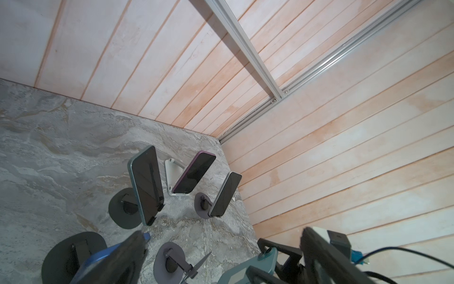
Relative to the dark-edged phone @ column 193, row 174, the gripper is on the right.
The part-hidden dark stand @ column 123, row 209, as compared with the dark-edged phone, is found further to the left in the image.
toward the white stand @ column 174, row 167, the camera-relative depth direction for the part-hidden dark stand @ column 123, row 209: farther
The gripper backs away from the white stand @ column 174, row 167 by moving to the right.
